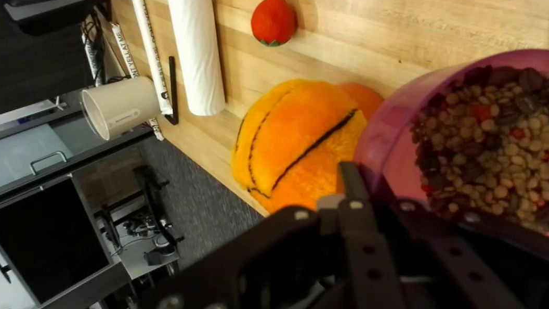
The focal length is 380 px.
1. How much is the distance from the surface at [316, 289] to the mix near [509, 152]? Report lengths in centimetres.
11.1 centimetres
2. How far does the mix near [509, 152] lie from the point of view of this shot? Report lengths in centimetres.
16.7 centimetres
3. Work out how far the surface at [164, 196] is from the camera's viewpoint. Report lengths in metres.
4.687 metres
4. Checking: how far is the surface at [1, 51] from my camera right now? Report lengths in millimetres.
1031 millimetres
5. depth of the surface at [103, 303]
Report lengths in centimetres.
476.6 centimetres
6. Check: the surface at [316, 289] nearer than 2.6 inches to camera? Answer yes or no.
no
